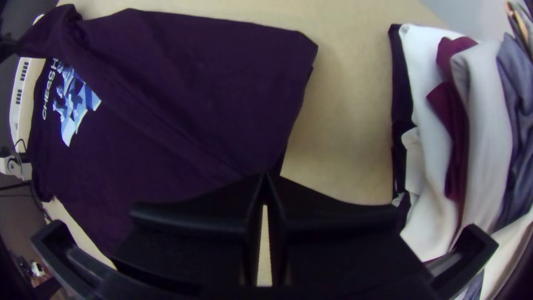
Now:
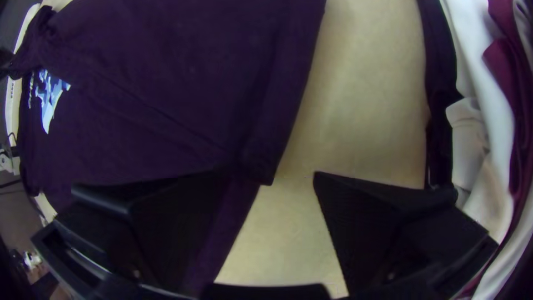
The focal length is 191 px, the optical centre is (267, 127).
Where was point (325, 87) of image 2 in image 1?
[309, 121]
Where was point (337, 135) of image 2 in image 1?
[318, 155]
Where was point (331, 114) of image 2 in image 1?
[313, 140]
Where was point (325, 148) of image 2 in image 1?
[309, 164]
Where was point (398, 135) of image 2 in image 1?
[367, 154]
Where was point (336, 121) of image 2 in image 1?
[317, 145]
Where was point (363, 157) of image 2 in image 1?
[338, 170]
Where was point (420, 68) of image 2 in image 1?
[387, 101]
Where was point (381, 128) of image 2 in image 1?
[352, 149]
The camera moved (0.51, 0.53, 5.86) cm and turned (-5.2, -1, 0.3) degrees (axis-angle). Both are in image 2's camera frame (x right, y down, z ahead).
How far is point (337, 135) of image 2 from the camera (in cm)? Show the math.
Same point in image 1: (318, 155)
Lens distortion: small
With the camera's turn undone = (318, 155) rotated by (5.2, 1, -0.3) degrees = (321, 137)
Parallax in x = 321 - 337 = -16 px
Pixels from centre = 321 - 267 = 54 px
Depth = (focal length · move right - pixels from centre · move ahead) / parallax = (191 · 0.51 - 54 · 5.86) / (-16) = (97.41 - 316.44) / (-16) = -219.03 / (-16) = 13.7 cm
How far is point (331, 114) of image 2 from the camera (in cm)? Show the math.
Same point in image 1: (313, 140)
Lens distortion: small
With the camera's turn undone = (313, 140) rotated by (5.2, 1, -0.3) degrees = (316, 122)
Parallax in x = 316 - 331 = -15 px
Pixels from centre = 316 - 267 = 49 px
Depth = (focal length · move right - pixels from centre · move ahead) / parallax = (191 · 0.51 - 49 · 5.86) / (-15) = (97.41 - 287.14) / (-15) = -189.73 / (-15) = 12.6 cm
